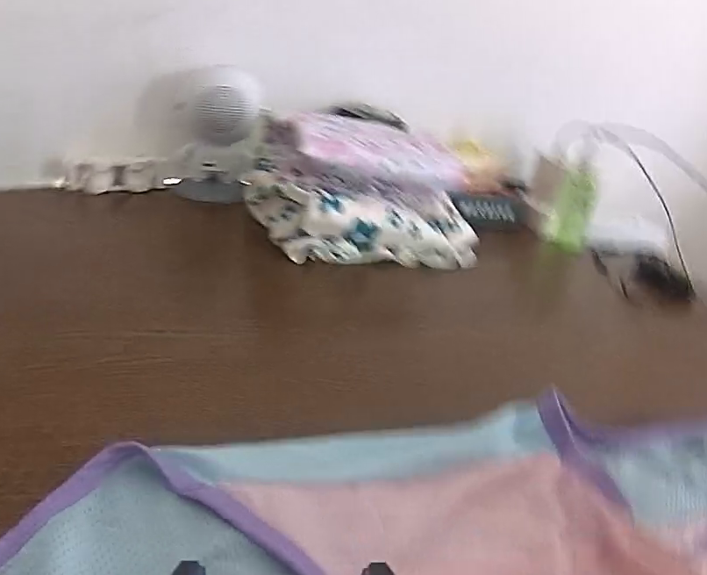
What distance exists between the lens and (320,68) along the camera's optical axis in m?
0.676

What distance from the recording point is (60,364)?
31.7 centimetres

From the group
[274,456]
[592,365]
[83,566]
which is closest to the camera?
[83,566]

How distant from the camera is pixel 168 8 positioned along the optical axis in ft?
1.946

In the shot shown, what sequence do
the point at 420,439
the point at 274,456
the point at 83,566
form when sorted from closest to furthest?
the point at 83,566, the point at 274,456, the point at 420,439

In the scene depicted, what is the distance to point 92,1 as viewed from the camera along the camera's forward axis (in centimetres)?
56.3

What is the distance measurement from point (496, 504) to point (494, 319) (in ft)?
0.717

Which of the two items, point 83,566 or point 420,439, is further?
point 420,439

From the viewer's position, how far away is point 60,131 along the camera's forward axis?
1.979 ft

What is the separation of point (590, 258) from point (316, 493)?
1.708ft

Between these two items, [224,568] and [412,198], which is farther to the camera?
[412,198]

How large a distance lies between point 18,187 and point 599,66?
705mm

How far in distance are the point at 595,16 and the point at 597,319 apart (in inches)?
18.11

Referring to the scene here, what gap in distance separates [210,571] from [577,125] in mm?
766

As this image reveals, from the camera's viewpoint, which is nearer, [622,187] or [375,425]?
[375,425]

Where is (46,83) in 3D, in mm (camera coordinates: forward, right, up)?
(578, -293, 215)

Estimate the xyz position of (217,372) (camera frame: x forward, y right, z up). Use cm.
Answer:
(33.6, -7.1, -4.4)

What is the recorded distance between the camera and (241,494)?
0.806 feet

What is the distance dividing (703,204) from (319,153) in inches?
29.76

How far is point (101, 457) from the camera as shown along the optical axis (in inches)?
9.57

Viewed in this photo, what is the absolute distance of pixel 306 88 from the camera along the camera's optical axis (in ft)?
2.233

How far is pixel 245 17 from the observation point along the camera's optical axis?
0.625m

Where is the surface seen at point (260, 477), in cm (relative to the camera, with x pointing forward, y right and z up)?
(25.8, -3.8, -7.7)
